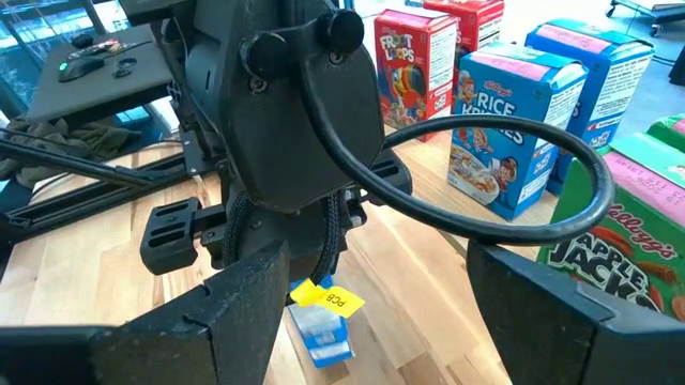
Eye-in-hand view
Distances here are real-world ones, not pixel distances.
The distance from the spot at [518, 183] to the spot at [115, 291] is 52 cm.
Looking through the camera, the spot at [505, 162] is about 26 cm away.
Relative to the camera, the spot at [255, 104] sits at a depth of 11 cm.
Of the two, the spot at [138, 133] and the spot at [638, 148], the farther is the spot at [138, 133].
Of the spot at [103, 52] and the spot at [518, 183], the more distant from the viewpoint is the spot at [103, 52].
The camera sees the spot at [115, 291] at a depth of 48 cm.
